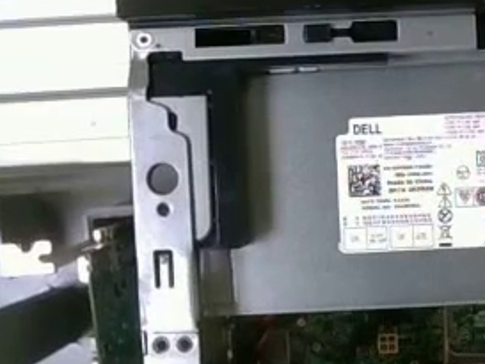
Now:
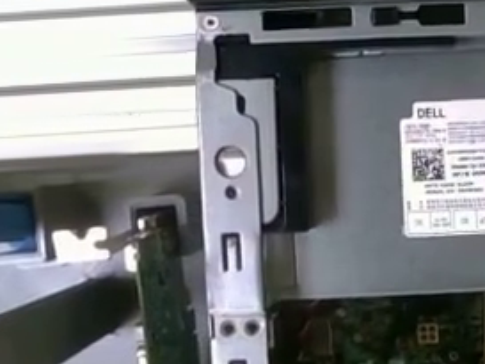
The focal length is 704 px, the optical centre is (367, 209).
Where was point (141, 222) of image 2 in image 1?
[97, 233]
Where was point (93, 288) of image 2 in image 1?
[56, 297]
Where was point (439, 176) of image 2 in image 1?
[375, 192]
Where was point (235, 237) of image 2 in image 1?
[167, 253]
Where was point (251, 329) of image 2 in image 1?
[184, 345]
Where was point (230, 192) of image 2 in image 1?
[162, 209]
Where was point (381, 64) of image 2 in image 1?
[316, 81]
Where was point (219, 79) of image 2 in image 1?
[151, 96]
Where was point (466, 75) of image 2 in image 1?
[402, 91]
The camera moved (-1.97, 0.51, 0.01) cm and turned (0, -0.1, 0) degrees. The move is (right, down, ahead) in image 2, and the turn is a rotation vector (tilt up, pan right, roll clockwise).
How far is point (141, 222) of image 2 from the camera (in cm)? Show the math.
In image 1: (97, 233)
Lens distortion: small
Without the rotation = (97, 233) rotated by (0, 0.1, 0) degrees = (98, 233)
Disparity in x = 98 - 141 = -43 px
Pixels from centre = 98 - 367 = -269 px
Depth = (focal length × move right - pixels from centre × move ahead) / disparity = (704 × (-1.97) - (-269) × 0.01) / (-43) = (-1386.88 - (-2.69)) / (-43) = -1384.19 / (-43) = 32.2 cm
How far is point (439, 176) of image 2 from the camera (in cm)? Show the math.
In image 1: (375, 192)
Lens distortion: small
Without the rotation = (375, 192) rotated by (0, 0.1, 0) degrees = (376, 192)
Disparity in x = 376 - 439 = -63 px
Pixels from centre = 376 - 367 = 9 px
Depth = (focal length × move right - pixels from centre × move ahead) / disparity = (704 × (-1.97) - 9 × 0.01) / (-63) = (-1386.88 - 0.09) / (-63) = -1386.97 / (-63) = 22.0 cm
